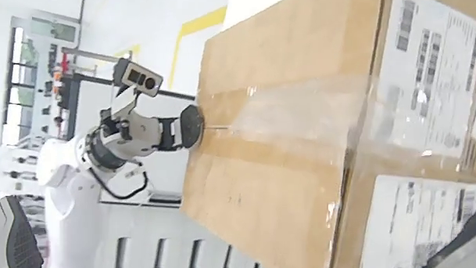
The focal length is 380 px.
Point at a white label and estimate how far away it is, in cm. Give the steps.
Position in the image: (434, 48)
Edges: (415, 149), (441, 3)
Span in pixels = √((441 − 415)² + (149 − 3)²) = 148 px
True span ≈ 10.7 cm
Depth = focal length × true span / span in pixels = 380 × 10.7 / 148 = 27.5 cm
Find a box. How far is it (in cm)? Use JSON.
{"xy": [358, 108], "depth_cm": 25.1}
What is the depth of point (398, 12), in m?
0.245
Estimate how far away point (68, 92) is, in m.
1.104
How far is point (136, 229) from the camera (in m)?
1.229
